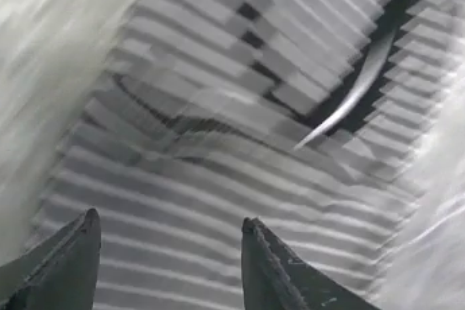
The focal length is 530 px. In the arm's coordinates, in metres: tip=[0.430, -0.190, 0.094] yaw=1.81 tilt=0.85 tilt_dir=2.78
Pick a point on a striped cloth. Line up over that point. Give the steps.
Striped cloth: at (298, 3)
Where the gripper would land: (69, 171)
Error right in the picture ~ 0.116 m
Error up in the picture ~ 0.072 m
Picture right, in the arm's axes = (cos(yaw), sin(yaw)) = (cos(1.81), sin(1.81)) = (-0.237, 0.972)
Picture up, in the arm's axes = (-sin(yaw), cos(yaw)) = (-0.972, -0.237)
Move = error right * picture right + error up * picture up = 0.116 * (-0.237, 0.972) + 0.072 * (-0.972, -0.237) = (-0.097, 0.096) m
Goal = tip + move = (0.430, -0.190) + (-0.097, 0.096) = (0.333, -0.094) m
Distance to move = sqrt((-0.097)**2 + 0.096**2) = 0.136 m
Already lined up (within 0.02 m)? 0.136 >= 0.02, so no
